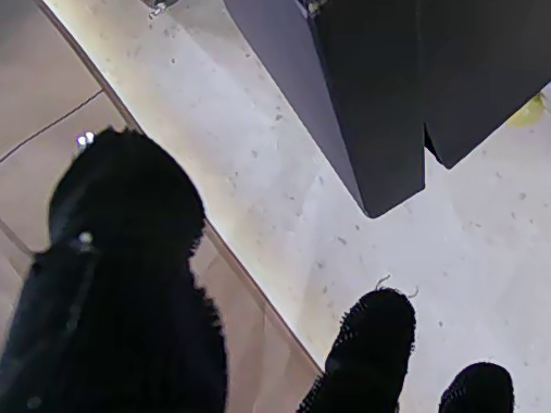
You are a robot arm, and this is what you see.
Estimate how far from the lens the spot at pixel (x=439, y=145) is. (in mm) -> 250 millimeters
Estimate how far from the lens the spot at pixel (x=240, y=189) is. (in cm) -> 58 centimeters
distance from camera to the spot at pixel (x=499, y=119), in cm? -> 27 centimeters
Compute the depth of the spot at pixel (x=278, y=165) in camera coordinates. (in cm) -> 58 centimeters
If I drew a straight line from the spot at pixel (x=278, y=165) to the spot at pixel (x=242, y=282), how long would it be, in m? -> 0.12 meters
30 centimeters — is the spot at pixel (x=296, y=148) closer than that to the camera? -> no
